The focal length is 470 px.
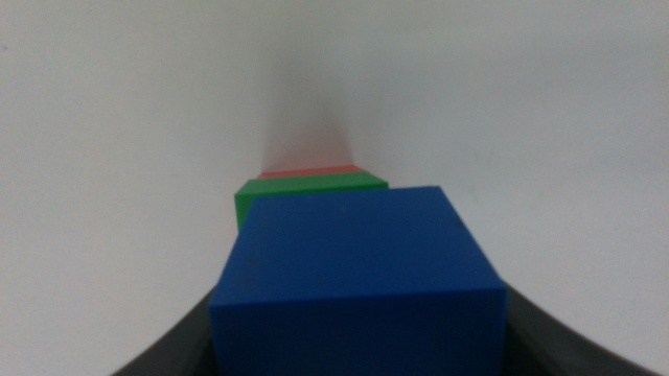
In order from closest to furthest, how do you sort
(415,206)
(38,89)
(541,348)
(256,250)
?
(541,348) → (256,250) → (415,206) → (38,89)

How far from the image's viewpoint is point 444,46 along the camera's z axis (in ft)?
0.831

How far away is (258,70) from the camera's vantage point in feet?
0.817

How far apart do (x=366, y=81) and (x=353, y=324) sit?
0.621ft

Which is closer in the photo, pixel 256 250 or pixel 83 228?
pixel 256 250

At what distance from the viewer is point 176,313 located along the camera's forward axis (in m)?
0.265

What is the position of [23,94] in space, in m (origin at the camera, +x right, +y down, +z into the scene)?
(-0.167, -0.051, 0.250)

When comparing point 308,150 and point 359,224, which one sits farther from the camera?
point 308,150

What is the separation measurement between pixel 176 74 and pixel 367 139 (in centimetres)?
10.6

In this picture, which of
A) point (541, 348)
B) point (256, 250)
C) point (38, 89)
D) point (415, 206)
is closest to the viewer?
point (541, 348)

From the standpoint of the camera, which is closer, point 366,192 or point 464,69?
point 366,192

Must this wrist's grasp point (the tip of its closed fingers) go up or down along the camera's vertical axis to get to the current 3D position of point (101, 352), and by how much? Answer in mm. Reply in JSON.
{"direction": "down", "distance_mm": 62}

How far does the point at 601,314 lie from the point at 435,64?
0.561ft

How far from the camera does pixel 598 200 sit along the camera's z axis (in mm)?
264

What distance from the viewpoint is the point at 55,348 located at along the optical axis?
266 mm

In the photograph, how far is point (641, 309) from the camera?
0.272 m

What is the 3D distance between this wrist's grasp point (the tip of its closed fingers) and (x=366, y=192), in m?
0.032

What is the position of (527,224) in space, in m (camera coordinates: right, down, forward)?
(0.105, 0.019, 0.265)

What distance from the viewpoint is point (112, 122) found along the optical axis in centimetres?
25.3

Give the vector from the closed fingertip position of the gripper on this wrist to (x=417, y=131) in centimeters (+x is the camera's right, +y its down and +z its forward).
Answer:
(3.9, -6.1, 13.8)

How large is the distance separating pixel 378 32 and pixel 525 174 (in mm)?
111

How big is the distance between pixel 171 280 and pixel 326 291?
0.203 m

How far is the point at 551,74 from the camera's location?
0.842 ft

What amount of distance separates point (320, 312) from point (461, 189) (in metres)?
0.194

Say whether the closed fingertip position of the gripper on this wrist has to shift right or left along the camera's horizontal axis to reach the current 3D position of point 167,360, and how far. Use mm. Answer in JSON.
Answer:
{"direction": "left", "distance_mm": 32}

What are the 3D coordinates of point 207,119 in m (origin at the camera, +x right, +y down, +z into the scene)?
(-0.070, -0.038, 0.251)

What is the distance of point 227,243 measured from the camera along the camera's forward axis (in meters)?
0.261
